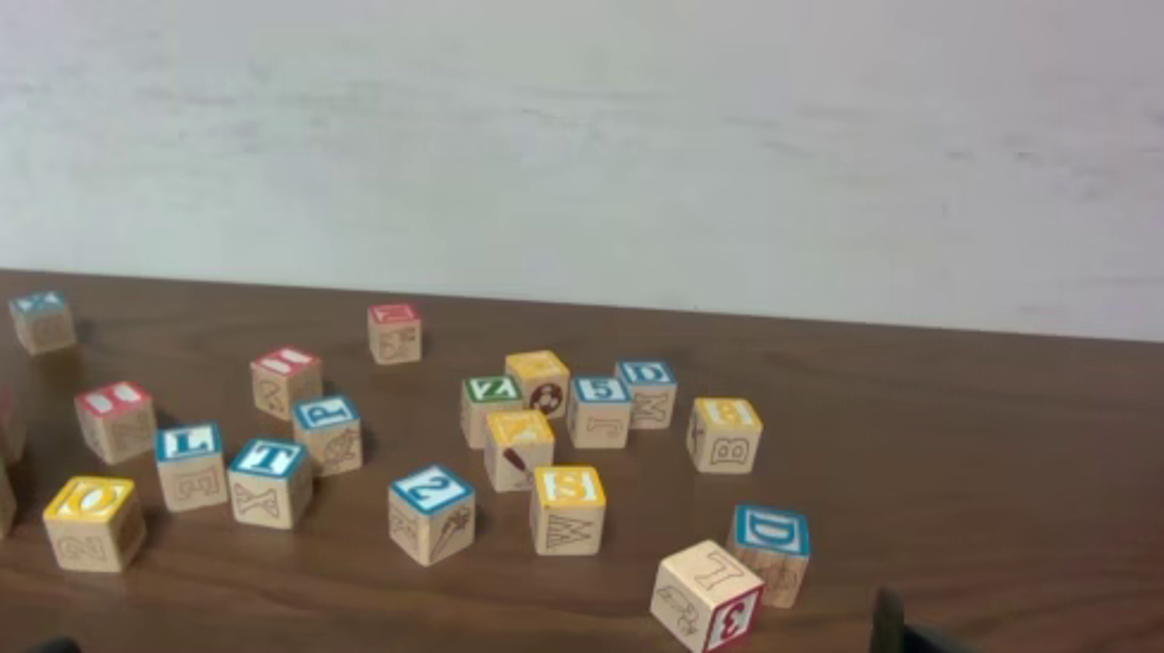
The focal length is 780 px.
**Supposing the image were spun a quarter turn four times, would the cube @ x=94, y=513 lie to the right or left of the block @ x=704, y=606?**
left

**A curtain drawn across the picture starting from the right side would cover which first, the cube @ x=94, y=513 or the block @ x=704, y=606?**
the block

